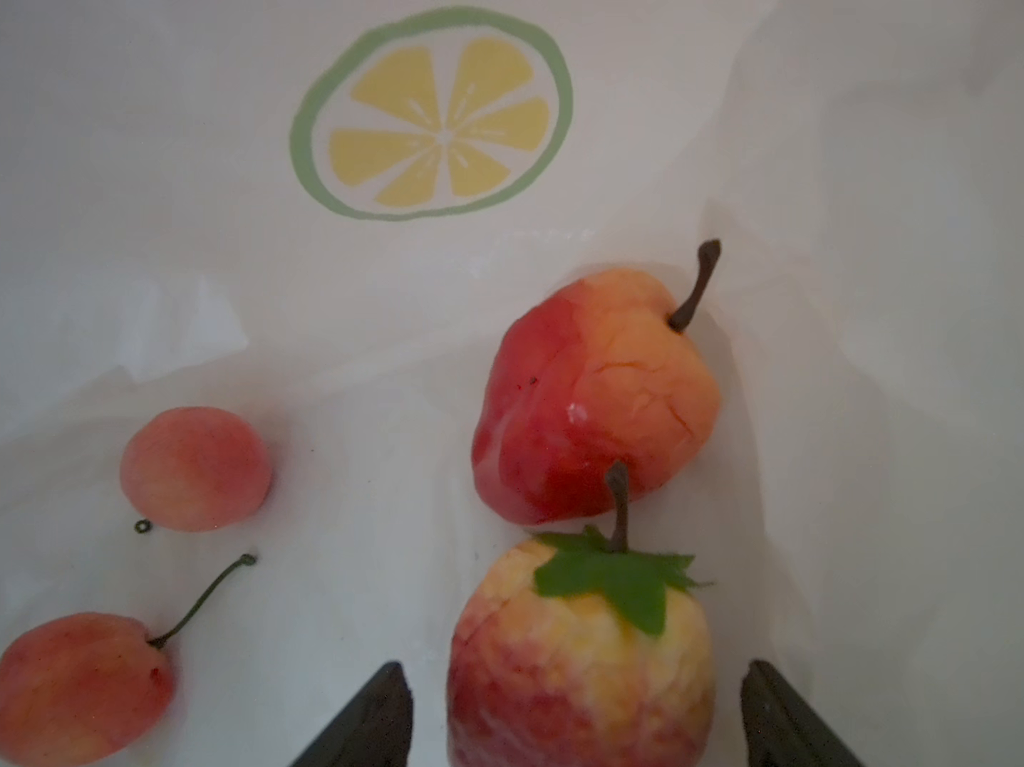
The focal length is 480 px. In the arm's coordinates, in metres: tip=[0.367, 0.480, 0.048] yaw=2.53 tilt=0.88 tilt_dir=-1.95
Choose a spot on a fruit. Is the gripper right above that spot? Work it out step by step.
Fruit: at (599, 393)
Spot straight below the gripper: (569, 690)
Offset right in the picture ≈ 0.008 m
Offset up in the picture ≈ 0.056 m
Picture right, in the arm's axes = (cos(yaw), sin(yaw)) = (cos(2.53), sin(2.53)) = (-0.819, 0.574)
Picture up, in the arm's axes = (-sin(yaw), cos(yaw)) = (-0.574, -0.819)
Move = offset right * picture right + offset up * picture up = 0.008 * (-0.819, 0.574) + 0.056 * (-0.574, -0.819) = (-0.039, -0.041) m
Target = tip + move = (0.367, 0.480) + (-0.039, -0.041) = (0.328, 0.439) m
Length of the move = sqrt((-0.039)^2 + (-0.041)^2) = 0.057 m
Lined up (within 0.02 m)? 0.057 >= 0.02, so no
